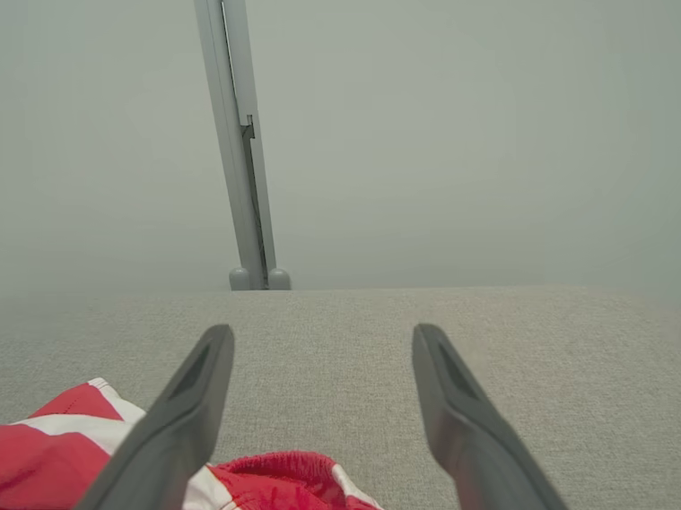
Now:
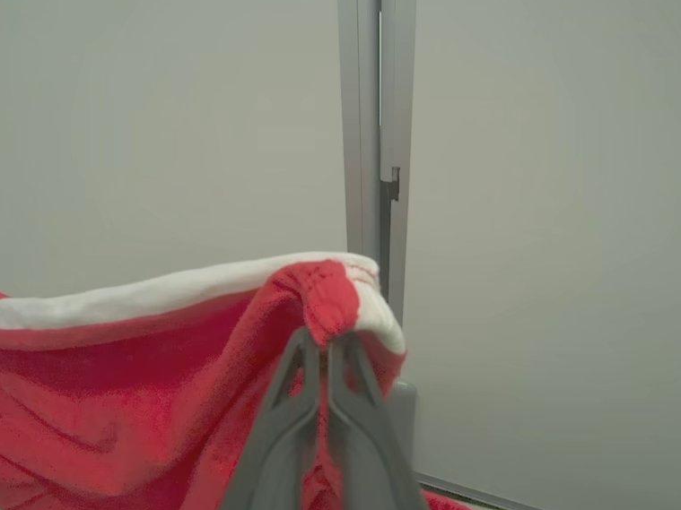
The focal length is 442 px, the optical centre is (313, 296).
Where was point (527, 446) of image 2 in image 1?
[361, 296]
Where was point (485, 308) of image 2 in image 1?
[319, 203]
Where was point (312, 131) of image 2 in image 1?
[188, 91]
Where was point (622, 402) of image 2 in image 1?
[407, 251]
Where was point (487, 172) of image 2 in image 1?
[305, 111]
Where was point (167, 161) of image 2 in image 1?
[73, 122]
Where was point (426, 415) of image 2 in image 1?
[296, 289]
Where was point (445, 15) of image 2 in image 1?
[265, 12]
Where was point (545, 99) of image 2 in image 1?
[330, 63]
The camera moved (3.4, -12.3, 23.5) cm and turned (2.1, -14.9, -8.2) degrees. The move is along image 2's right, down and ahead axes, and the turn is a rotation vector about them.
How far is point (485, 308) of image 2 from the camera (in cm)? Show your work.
Same point in image 1: (319, 203)
Lens distortion: small
Without the rotation = (319, 203) rotated by (-2.1, 14.9, 8.2) degrees = (449, 227)
Parallax in y = 227 - 308 = -81 px
Pixels from centre = 227 - 296 = -69 px
Depth = (focal length * move down - pixels from centre * move ahead) / parallax = (442 * (-12.3) - (-69) * 23.5) / (-81) = (-5436.6 - (-1621.5)) / (-81) = -3815.1 / (-81) = 47.1 cm
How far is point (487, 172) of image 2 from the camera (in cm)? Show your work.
Same point in image 1: (305, 111)
Lens distortion: small
Without the rotation = (305, 111) rotated by (-2.1, 14.9, 8.2) degrees = (447, 132)
Parallax in x = 447 - 487 = -40 px
Pixels from centre = 447 - 313 = 134 px
Depth = (focal length * move right - pixels from centre * move ahead) / parallax = (442 * 3.4 - 134 * 23.5) / (-40) = (1502.8 - 3149) / (-40) = -1646.2 / (-40) = 41.2 cm
